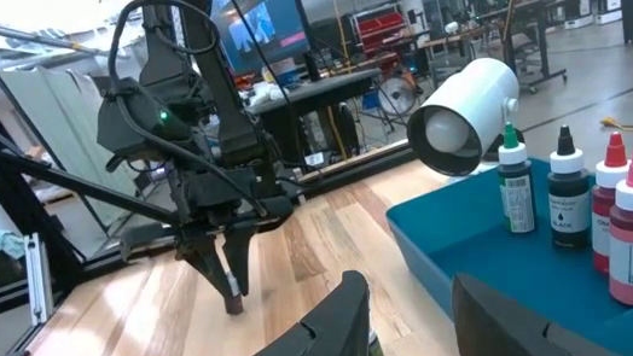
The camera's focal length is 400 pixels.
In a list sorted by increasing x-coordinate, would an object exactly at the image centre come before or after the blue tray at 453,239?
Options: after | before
before
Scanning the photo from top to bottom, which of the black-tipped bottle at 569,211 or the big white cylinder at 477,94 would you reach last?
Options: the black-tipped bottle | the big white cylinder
the black-tipped bottle
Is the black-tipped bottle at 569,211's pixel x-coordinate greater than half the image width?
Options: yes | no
yes
